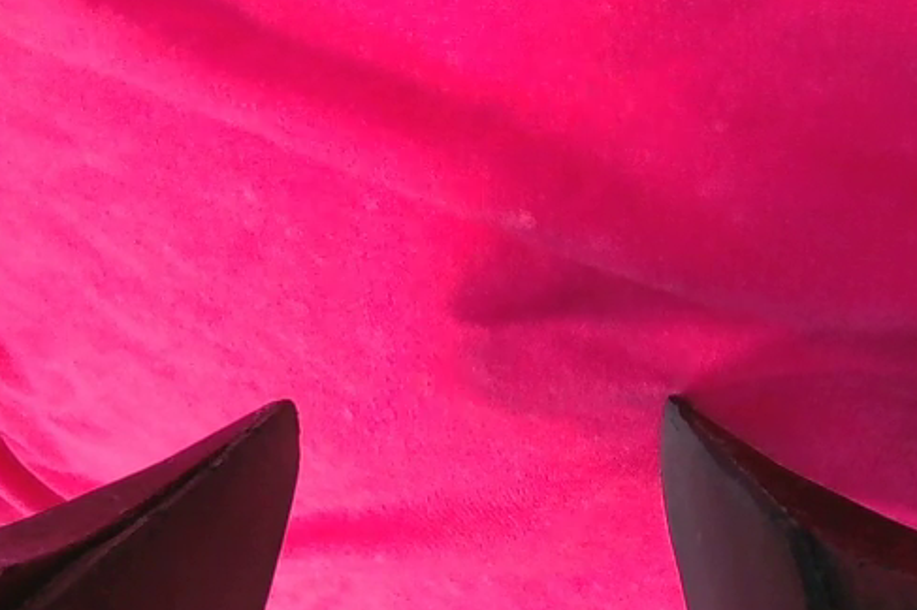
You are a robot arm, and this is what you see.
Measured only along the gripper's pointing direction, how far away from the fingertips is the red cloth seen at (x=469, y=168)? 3.2 cm
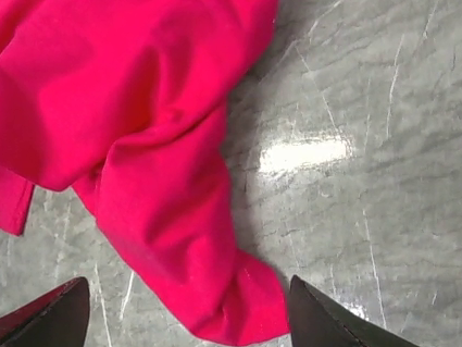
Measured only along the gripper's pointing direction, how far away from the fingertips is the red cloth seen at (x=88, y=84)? 15.9 cm
